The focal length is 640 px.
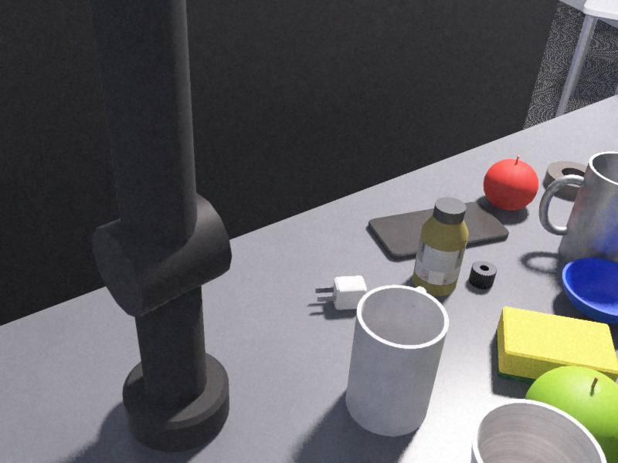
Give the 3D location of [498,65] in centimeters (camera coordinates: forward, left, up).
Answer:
(117.8, -34.9, 30.6)

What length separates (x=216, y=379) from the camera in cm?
50.9

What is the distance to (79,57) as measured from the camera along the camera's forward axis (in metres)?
0.699

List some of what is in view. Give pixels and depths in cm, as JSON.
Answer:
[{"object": "sponge", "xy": [551, 345], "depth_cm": 56.1}, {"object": "charger", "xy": [344, 292], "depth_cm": 61.8}, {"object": "mug", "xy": [589, 211], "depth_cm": 67.4}, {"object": "gear", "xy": [482, 275], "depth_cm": 66.2}]

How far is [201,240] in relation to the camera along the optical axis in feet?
1.353

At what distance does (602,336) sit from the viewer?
57.3cm

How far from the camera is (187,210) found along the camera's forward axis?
0.394 metres

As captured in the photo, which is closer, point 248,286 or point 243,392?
point 243,392

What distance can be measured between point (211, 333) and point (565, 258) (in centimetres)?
40.4

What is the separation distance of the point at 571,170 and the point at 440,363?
1.358 feet

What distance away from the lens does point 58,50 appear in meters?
0.681

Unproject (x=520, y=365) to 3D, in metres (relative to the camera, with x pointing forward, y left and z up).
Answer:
(0.557, -0.184, -0.117)

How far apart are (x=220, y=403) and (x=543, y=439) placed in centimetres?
23.9

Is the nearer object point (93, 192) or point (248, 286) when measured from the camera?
point (248, 286)

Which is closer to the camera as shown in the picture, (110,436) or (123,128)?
(123,128)

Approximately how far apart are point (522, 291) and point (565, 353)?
0.411 feet

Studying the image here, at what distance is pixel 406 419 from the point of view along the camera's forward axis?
0.506 metres

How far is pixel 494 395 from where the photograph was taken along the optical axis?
0.556 meters
